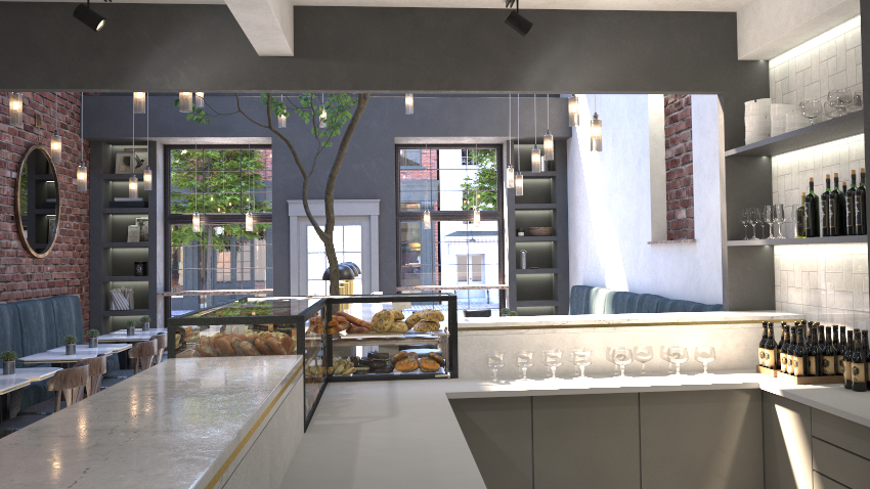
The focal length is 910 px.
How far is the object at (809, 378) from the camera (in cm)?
463.5
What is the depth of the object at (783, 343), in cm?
491.1
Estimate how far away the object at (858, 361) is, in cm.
428.5
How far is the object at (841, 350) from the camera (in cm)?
457.8
